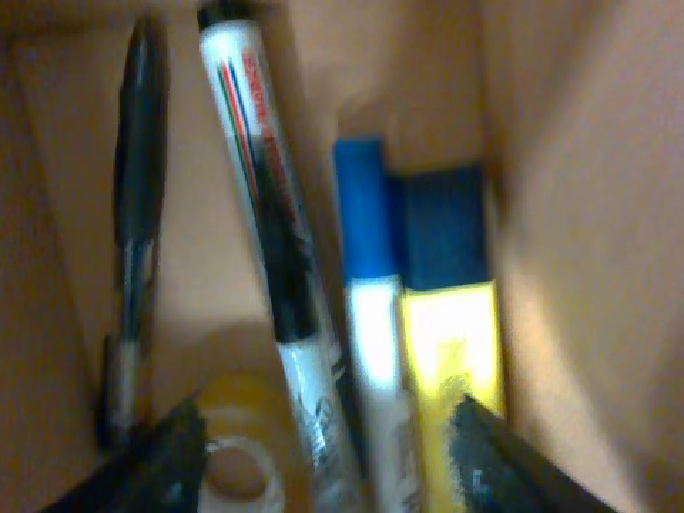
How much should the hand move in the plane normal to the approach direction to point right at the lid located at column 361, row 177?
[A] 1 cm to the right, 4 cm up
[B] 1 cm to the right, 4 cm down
[A] 1 cm to the right, 4 cm up
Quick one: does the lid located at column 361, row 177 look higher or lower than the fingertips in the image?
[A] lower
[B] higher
[B] higher
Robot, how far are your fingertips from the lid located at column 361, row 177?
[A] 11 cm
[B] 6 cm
[B] 6 cm
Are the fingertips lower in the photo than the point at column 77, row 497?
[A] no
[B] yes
[A] no
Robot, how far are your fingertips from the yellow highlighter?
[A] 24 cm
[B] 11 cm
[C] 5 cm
[C] 5 cm
